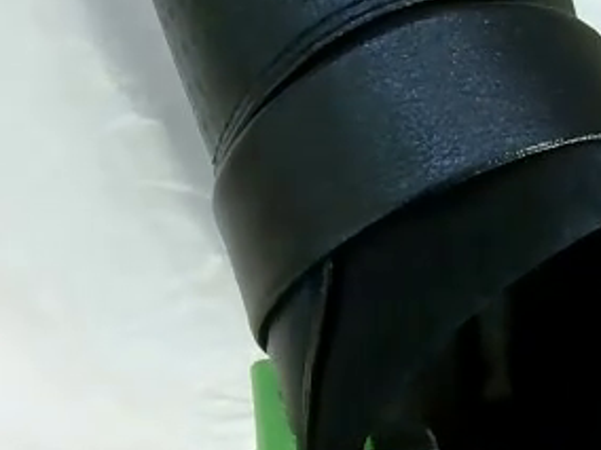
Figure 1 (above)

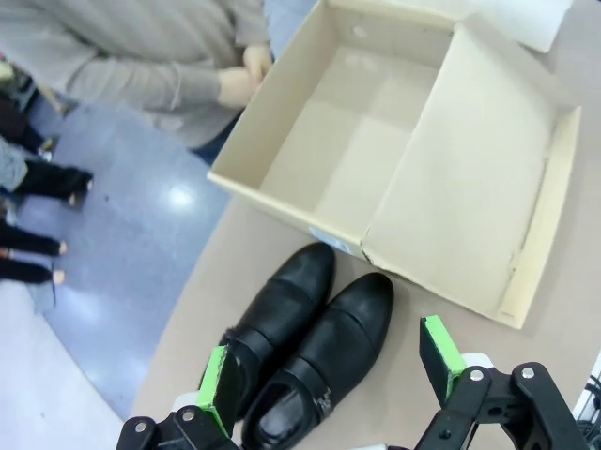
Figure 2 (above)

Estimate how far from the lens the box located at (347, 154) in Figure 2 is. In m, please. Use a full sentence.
The estimated depth of the box located at (347, 154) in Figure 2 from the camera is 0.480 m.
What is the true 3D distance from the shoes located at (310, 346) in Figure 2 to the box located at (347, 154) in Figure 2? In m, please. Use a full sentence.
Measured in 3D, the distance from the shoes located at (310, 346) in Figure 2 to the box located at (347, 154) in Figure 2 is 0.274 m.
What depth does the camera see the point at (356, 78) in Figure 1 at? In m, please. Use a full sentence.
The point at (356, 78) in Figure 1 has a depth from the camera of 0.099 m.
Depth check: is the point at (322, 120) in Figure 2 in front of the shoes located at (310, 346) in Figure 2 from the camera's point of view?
nope
